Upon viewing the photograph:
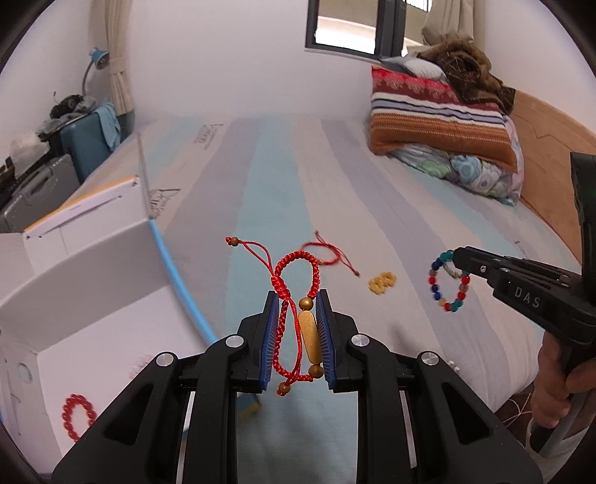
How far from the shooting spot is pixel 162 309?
27.7 cm

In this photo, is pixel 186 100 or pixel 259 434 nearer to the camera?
pixel 259 434

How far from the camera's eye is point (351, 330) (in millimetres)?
84

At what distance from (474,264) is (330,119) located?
46.44 inches

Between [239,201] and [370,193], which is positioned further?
[370,193]

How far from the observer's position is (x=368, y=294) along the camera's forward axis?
1.087 feet

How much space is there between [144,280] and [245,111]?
107.7 centimetres

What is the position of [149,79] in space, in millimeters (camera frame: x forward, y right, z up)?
(797, -793, 893)

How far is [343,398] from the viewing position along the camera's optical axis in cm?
21.7

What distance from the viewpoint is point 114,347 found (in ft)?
0.710

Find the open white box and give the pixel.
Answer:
(93, 298)

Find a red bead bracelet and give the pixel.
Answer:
(78, 417)

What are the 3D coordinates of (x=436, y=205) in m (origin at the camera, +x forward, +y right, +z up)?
(0.592, 0.422, 0.118)

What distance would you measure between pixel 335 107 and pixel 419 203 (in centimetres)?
80.5

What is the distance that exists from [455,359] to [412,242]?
0.259 meters

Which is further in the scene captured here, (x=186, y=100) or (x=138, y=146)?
(x=186, y=100)

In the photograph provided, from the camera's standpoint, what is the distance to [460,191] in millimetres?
723

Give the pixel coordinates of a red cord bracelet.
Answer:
[296, 294]

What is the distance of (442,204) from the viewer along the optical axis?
1.985 feet

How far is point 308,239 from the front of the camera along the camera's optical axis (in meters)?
0.418
